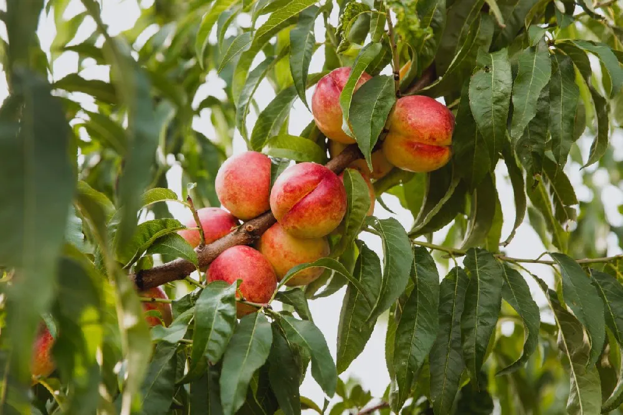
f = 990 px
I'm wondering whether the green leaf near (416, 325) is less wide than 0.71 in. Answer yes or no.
no
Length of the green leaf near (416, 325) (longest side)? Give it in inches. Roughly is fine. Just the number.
5
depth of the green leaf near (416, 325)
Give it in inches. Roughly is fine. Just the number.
32
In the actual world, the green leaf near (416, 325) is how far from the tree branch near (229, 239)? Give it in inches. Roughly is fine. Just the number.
7
